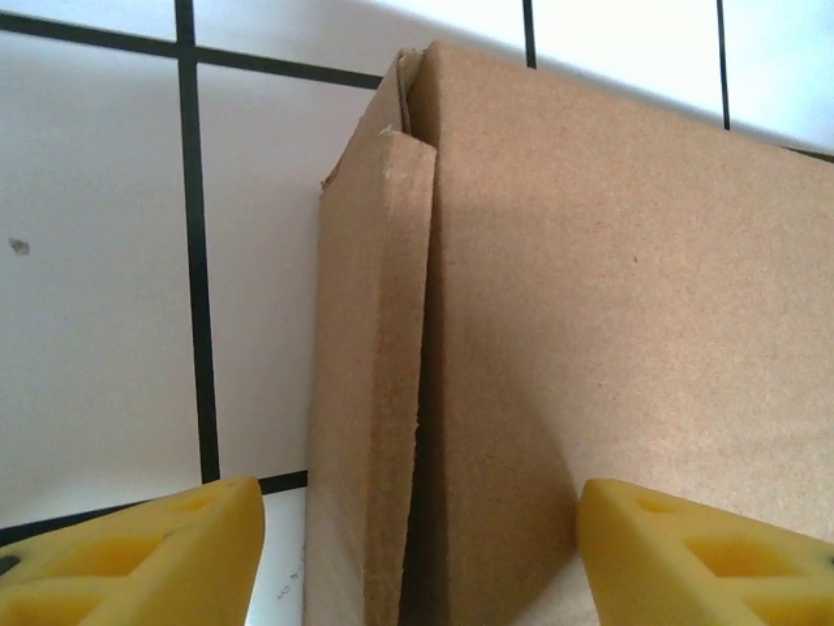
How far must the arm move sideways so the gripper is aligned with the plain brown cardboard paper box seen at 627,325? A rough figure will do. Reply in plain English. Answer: Centering the tool tip on the plain brown cardboard paper box seen at 627,325 calls for a sideways translation of 43 millimeters to the right.
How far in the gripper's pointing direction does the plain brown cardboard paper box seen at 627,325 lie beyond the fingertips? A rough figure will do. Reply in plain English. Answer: Only counting the approach direction, the plain brown cardboard paper box seen at 627,325 is forward of the fingertip plane by 26 millimeters.
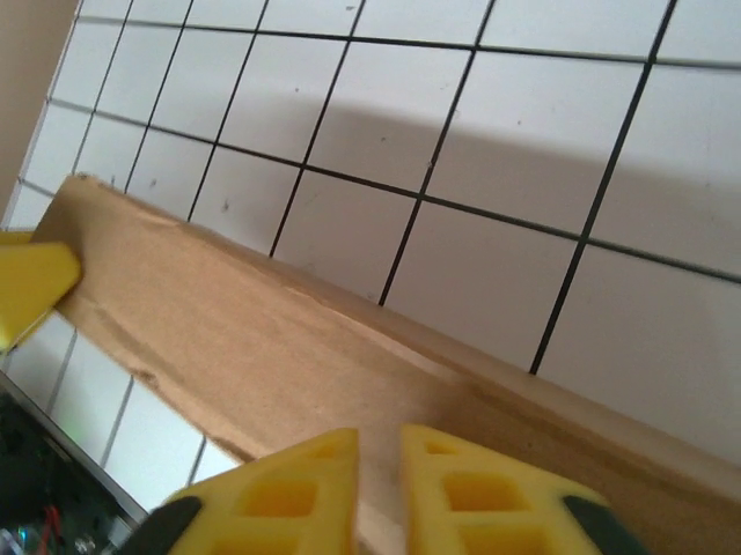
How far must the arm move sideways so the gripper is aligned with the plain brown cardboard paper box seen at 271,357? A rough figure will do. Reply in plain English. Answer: Centering the tool tip on the plain brown cardboard paper box seen at 271,357 calls for a sideways translation of 29 millimeters to the left.
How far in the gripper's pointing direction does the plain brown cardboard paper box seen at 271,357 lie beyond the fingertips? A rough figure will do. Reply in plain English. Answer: Only counting the approach direction, the plain brown cardboard paper box seen at 271,357 is forward of the fingertip plane by 35 millimeters.
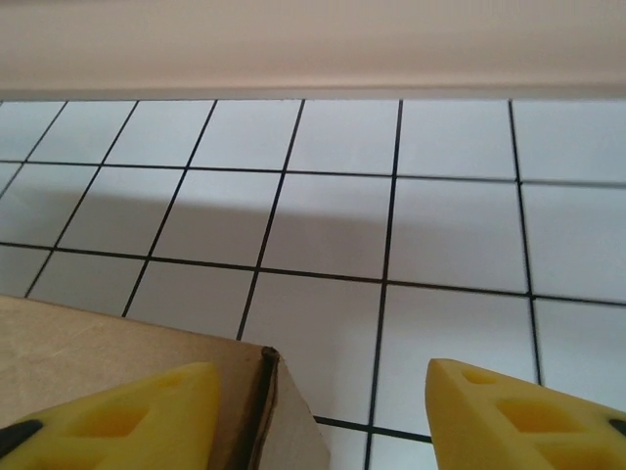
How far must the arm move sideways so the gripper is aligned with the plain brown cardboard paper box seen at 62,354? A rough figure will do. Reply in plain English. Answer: Centering the tool tip on the plain brown cardboard paper box seen at 62,354 calls for a sideways translation of 80 millimeters to the left.
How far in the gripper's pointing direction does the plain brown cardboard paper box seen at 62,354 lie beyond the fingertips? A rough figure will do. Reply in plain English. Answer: Only counting the approach direction, the plain brown cardboard paper box seen at 62,354 is forward of the fingertip plane by 22 millimeters.
